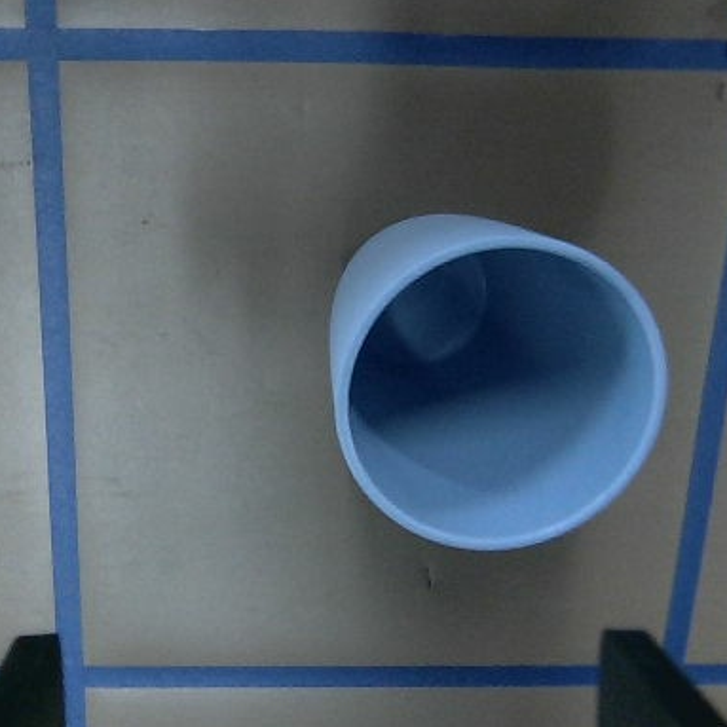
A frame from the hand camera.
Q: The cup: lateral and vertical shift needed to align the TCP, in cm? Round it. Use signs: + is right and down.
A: [+7, -3]
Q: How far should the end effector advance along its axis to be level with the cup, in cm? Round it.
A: 14
